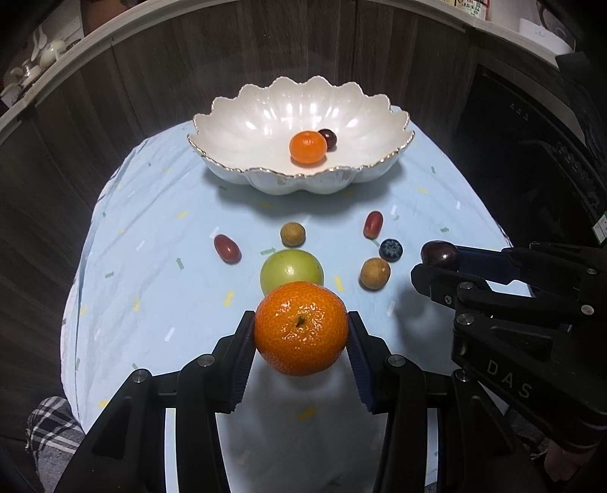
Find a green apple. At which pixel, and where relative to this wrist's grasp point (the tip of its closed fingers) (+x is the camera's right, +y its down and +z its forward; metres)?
(291, 270), offset (-0.006, -0.026, 0.032)

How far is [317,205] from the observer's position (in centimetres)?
25.1

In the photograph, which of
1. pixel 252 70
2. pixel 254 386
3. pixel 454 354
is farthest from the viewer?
pixel 252 70

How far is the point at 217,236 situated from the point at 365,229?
146mm

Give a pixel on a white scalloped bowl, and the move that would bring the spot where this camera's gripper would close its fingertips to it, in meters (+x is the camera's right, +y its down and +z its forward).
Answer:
(242, 125), offset (-0.091, -0.244, 0.188)

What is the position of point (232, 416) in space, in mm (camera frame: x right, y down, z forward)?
(-51, 121, 141)

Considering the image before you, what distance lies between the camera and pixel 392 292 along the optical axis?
0.636ft

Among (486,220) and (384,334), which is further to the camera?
(486,220)

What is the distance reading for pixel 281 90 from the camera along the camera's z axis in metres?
0.327

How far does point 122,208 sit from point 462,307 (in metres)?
0.381

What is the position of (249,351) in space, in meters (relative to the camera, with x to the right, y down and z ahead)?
(-0.022, 0.040, 0.093)

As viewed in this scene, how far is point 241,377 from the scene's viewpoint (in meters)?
0.079

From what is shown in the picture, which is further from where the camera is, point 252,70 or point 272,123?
point 252,70

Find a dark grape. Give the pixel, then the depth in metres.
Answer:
[328, 137], 0.276 metres

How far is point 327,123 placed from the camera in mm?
338

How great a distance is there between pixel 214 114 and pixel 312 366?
0.348m

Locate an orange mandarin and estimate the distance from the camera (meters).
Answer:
(300, 328), 0.095 meters

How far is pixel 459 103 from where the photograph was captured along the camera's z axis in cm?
51.1

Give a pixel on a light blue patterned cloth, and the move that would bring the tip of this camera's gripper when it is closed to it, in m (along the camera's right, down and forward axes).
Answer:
(152, 266), offset (-0.157, -0.026, 0.082)

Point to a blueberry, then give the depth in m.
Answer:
(390, 250), 0.205 m

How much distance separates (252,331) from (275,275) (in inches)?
2.53

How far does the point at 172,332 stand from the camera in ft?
0.579

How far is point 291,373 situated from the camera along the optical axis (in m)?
0.098
